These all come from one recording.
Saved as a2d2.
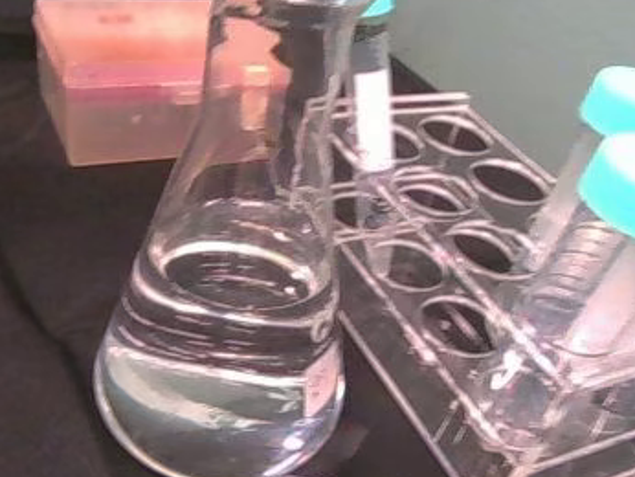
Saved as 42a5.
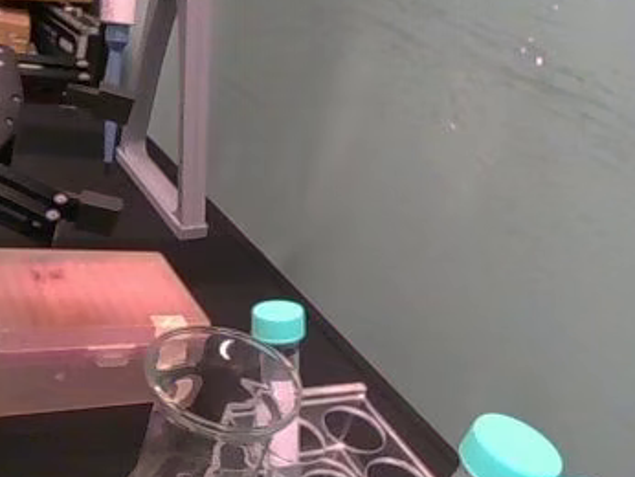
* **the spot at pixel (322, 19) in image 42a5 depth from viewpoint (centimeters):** 114.8
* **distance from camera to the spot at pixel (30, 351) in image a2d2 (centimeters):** 25.0
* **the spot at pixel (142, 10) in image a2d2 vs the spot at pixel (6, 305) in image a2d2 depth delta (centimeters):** 11.7
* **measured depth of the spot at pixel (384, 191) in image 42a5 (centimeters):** 104.2
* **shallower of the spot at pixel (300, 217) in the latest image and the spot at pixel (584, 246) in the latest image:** spot at pixel (584, 246) in the latest image
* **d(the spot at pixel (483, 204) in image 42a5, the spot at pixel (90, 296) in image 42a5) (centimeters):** 61.7
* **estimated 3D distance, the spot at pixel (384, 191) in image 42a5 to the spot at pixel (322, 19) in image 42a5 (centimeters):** 30.9
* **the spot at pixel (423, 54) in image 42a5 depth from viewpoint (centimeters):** 98.1
